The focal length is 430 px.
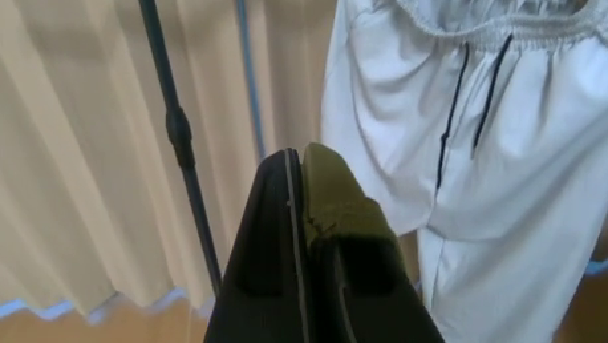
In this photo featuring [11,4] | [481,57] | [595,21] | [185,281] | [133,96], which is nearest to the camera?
[595,21]

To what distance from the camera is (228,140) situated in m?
0.945

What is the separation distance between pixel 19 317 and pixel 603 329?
1.738 m

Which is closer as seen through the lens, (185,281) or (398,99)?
(398,99)

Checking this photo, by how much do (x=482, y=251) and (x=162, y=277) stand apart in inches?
35.55

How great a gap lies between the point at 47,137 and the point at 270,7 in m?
0.585

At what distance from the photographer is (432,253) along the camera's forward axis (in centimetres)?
83.3

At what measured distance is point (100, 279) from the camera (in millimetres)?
1256

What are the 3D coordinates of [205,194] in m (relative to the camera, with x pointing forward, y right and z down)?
(1.072, -0.253, 0.057)

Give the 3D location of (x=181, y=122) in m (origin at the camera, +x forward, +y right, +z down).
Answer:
(0.589, -0.172, -0.068)

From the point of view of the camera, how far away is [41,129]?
90.4 centimetres

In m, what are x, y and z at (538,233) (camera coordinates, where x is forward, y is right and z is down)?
(0.603, 0.311, 0.083)

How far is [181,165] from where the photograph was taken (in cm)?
62.8

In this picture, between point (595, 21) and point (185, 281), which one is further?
point (185, 281)

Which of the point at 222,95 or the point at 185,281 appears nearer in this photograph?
the point at 222,95

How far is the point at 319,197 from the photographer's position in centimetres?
10.5

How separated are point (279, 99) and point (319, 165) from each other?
76.4cm

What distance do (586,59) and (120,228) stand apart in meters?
0.986

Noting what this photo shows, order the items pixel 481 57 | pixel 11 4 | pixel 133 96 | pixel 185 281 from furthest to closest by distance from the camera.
pixel 185 281, pixel 133 96, pixel 11 4, pixel 481 57

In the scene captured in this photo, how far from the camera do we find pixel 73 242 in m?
1.127

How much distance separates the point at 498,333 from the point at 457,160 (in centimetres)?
34.8

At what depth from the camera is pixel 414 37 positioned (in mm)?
606

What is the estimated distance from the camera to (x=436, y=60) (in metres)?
0.607
